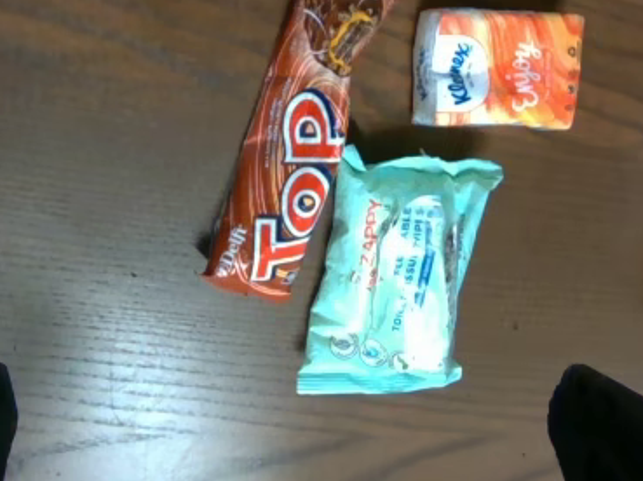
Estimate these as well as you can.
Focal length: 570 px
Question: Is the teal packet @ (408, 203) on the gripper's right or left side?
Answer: right

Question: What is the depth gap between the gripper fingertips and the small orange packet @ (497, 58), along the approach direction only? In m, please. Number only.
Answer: 0.177

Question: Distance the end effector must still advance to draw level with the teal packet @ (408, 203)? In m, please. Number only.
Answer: 0.157

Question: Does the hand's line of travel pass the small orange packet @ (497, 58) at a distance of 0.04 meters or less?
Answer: No.

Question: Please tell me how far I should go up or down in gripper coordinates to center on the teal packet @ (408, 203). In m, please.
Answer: down: 0.042

